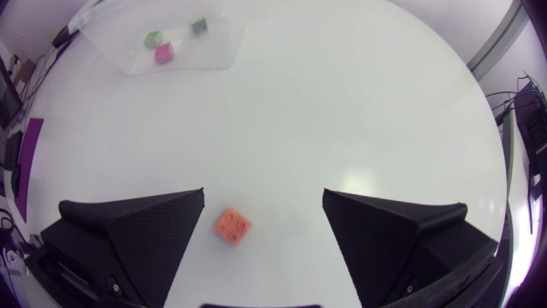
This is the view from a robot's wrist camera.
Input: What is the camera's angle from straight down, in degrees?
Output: 17
